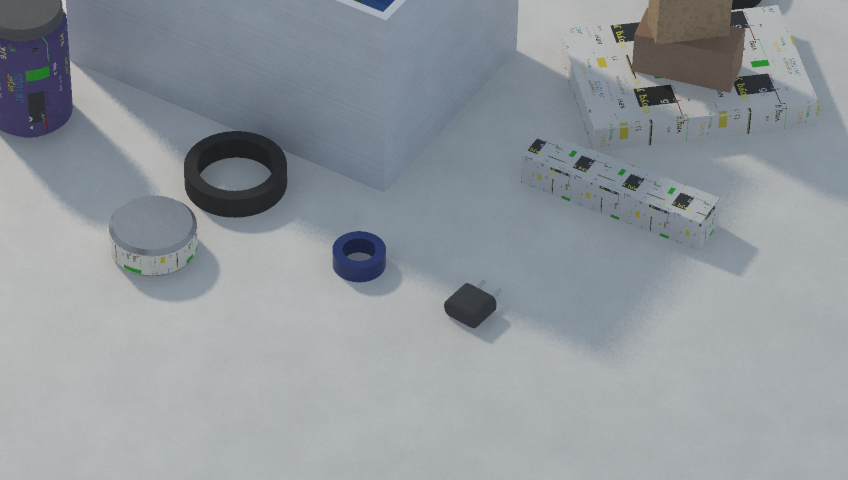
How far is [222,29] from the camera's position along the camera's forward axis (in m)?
3.516

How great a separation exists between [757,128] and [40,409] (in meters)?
0.799

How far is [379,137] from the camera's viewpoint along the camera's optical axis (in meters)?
3.487

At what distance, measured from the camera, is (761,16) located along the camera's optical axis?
3.695 metres

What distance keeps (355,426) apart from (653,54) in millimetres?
557

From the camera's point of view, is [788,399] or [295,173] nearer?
[788,399]

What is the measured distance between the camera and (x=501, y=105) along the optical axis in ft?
11.913

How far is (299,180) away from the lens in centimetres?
354.3

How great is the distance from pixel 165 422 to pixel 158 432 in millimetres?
14

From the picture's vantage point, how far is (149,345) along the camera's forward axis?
336.9cm

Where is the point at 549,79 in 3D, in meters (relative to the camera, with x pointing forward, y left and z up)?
(3.662, -0.129, 0.164)

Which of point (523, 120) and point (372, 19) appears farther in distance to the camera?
point (523, 120)

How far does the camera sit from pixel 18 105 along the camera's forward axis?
354.8 centimetres

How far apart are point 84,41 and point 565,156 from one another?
51.5 centimetres

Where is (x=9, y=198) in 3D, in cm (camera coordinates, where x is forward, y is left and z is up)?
(351.7, 40.8, 4.1)

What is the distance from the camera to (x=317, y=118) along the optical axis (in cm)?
351.9
